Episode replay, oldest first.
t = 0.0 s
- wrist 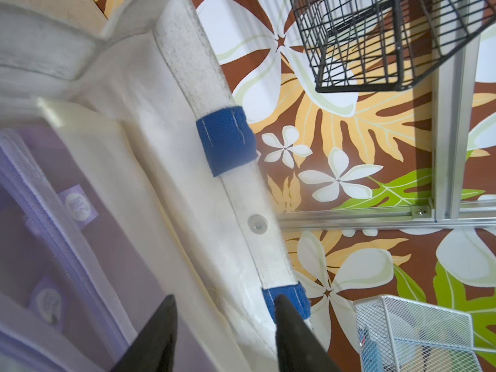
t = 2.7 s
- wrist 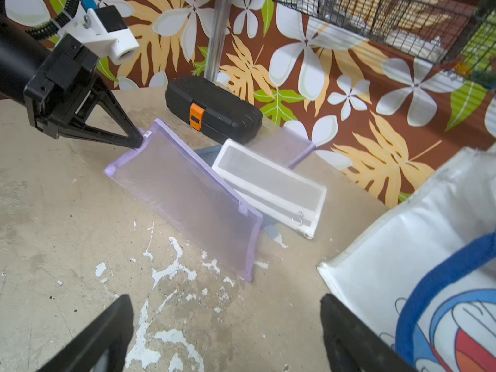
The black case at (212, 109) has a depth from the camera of 19.3 in.
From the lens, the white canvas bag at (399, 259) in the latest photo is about 10.5 in away.
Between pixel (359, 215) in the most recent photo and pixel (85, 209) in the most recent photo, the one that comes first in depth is pixel (85, 209) in the most recent photo.
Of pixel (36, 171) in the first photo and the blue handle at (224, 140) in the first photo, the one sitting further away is the blue handle at (224, 140) in the first photo.
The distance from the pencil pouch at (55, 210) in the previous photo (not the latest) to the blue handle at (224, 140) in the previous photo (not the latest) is 3.8 in.
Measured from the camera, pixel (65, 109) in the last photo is 7.1 in away.
